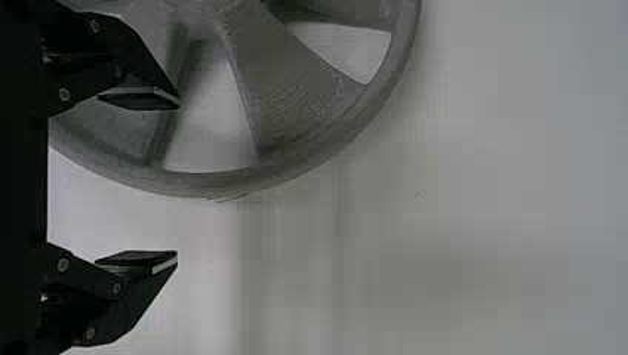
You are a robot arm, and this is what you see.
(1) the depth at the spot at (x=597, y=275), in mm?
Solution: 245 mm.
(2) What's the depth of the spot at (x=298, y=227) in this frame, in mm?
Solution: 238 mm.
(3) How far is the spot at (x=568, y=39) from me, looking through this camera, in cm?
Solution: 25.9 cm.
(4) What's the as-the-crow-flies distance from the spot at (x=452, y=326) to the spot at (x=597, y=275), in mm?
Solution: 122 mm.
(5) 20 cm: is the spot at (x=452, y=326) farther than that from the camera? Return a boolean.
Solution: True
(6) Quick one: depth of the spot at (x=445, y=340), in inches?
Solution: 9.3 in.
